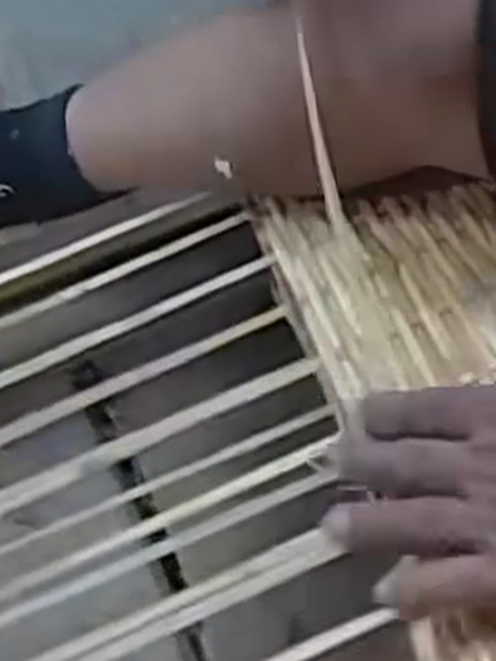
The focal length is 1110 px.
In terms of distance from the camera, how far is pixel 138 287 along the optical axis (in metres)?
0.640

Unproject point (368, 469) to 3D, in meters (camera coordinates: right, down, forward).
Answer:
(0.048, 0.054, 0.447)

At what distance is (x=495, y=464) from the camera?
0.404 m

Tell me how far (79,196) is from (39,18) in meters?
0.194

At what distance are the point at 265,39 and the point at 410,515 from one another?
0.242 meters

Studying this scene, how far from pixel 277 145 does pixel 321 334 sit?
0.346ft

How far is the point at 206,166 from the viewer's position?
0.614m

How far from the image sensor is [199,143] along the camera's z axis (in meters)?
0.602

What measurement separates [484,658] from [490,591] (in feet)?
0.109

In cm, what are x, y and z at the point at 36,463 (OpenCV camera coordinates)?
(-12.2, 7.5, 68.4)

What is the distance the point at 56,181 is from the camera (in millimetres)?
674

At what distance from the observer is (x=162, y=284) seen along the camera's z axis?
63.8cm

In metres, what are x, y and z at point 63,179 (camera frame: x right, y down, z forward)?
(-0.110, -0.091, 0.674)

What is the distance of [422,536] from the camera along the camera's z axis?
426 mm

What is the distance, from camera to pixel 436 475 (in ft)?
1.384

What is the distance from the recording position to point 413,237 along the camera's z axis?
1.851 feet
